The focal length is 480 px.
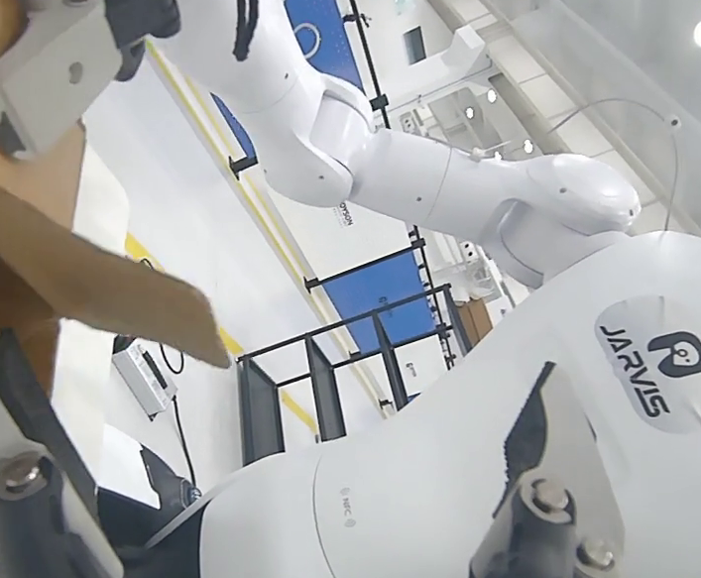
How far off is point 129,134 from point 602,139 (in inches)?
177.62

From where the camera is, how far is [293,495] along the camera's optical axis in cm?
48.9

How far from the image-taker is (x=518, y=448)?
10.2 centimetres

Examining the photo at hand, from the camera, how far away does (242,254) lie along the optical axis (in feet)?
9.717

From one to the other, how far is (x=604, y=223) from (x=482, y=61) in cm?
579.6

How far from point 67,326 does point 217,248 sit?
224.7cm

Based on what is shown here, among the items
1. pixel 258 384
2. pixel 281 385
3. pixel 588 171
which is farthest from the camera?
pixel 281 385

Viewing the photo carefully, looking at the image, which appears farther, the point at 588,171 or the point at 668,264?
the point at 588,171

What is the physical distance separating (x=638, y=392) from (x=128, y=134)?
7.619ft

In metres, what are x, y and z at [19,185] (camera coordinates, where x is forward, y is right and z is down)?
(0.113, -0.083, -0.027)

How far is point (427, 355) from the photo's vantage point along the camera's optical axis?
4008 mm

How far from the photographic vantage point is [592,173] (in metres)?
0.501

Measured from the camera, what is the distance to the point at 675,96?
427.0 cm

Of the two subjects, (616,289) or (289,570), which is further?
(289,570)

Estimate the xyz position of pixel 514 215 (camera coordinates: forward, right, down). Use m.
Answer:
(0.526, 0.170, -0.075)

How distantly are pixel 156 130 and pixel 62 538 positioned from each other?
2.715 metres

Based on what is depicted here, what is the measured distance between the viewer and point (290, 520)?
0.473 m

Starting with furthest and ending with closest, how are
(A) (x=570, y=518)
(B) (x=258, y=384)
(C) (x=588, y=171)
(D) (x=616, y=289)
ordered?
(B) (x=258, y=384) → (C) (x=588, y=171) → (D) (x=616, y=289) → (A) (x=570, y=518)

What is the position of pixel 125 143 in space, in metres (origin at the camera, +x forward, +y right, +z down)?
(2.069, -0.997, -0.651)

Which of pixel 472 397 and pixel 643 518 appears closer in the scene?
pixel 643 518

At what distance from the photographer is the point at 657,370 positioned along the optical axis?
0.317 m

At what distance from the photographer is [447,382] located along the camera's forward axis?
46.4cm

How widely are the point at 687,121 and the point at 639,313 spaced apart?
4.809 metres
